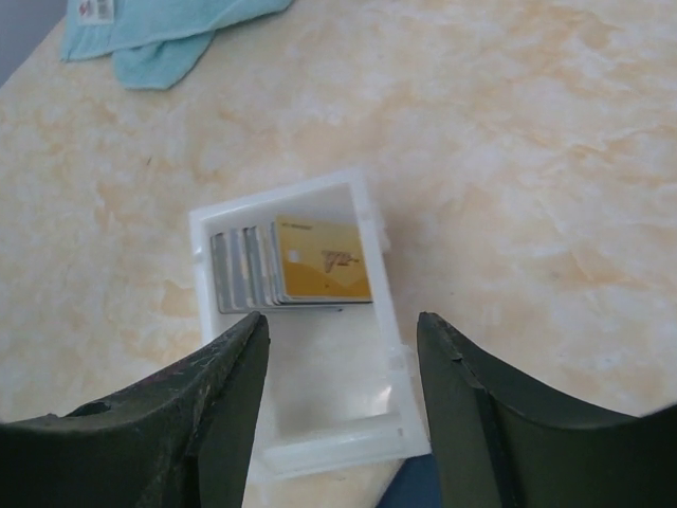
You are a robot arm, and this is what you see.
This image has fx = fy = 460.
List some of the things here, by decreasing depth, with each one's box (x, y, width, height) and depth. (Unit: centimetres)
- light blue cloth: [61, 0, 231, 89]; 42.4 cm
- white plastic tray: [189, 170, 242, 313]; 33.4 cm
- yellow card: [276, 216, 95, 86]; 30.3 cm

